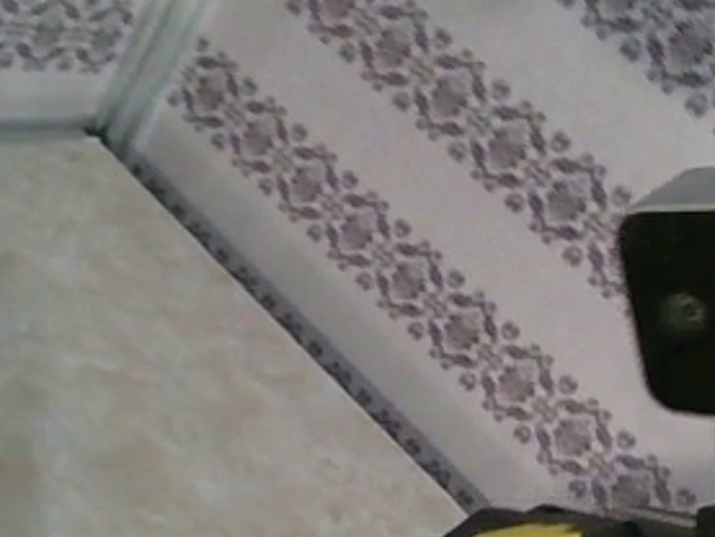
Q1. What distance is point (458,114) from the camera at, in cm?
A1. About 78.1 cm.

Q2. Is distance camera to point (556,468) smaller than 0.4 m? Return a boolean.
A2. False

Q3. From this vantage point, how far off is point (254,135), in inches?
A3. About 34.5 in from the camera.

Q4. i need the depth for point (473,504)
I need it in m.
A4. The camera is 0.786 m from point (473,504).

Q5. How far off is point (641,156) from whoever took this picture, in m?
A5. Estimated at 0.712 m.

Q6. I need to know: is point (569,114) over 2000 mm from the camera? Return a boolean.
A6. False

